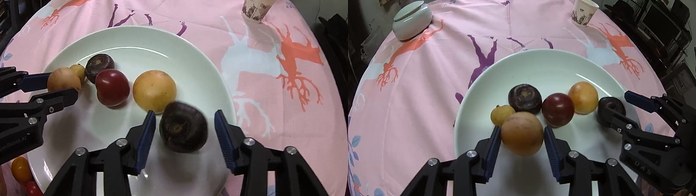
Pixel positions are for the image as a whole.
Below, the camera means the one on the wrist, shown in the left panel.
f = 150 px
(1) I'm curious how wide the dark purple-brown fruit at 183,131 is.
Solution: 4.2cm wide.
